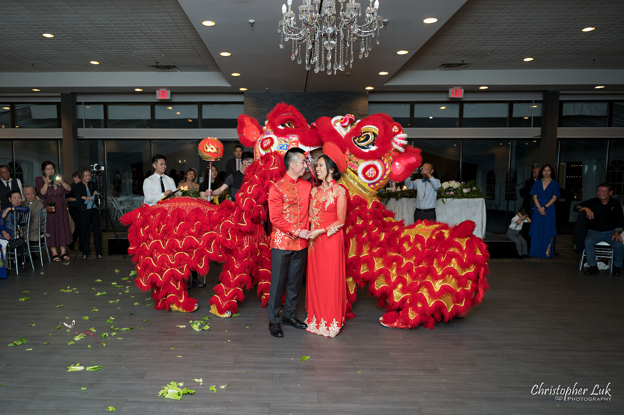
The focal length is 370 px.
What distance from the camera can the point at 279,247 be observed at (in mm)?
3074

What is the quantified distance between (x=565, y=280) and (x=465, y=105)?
5201 millimetres

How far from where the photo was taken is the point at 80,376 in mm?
2477

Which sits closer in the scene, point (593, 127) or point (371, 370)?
point (371, 370)

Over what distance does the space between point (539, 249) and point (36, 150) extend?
37.6 feet

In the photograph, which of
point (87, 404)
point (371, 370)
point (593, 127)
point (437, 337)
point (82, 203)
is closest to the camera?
point (87, 404)

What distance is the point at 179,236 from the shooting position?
336cm

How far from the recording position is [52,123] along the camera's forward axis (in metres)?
9.20

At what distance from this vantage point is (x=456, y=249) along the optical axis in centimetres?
309

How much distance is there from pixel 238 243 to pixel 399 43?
161 inches

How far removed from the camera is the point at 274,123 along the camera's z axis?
3479 mm

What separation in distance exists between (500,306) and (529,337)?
822 millimetres

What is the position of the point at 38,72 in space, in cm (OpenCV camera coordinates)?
(-589, -291, 805)

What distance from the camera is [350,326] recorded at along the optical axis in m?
3.39

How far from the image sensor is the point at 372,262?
3293 mm

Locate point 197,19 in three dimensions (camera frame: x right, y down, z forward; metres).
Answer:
(-1.46, -2.40, 4.78)

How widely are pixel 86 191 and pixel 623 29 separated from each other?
885 centimetres

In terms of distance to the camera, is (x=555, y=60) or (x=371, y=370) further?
(x=555, y=60)

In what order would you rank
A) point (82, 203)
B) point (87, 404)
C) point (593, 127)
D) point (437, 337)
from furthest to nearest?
point (593, 127)
point (82, 203)
point (437, 337)
point (87, 404)

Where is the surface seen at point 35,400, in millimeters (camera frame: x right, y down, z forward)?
(-1627, 1140, 2203)

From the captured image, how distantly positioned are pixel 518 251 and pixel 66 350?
260 inches

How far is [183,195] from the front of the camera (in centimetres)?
405

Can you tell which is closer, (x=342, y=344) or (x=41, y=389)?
(x=41, y=389)
